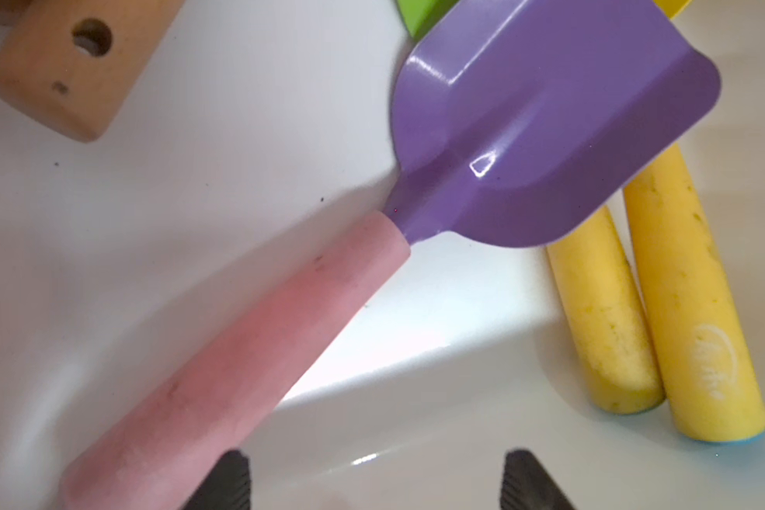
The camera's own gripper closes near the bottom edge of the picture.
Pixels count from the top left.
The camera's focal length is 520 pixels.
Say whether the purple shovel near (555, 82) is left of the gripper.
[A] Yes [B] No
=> [B] No
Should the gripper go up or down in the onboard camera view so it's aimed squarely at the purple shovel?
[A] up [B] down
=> [A] up
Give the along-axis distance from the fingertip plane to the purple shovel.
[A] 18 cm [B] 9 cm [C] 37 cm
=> [B] 9 cm
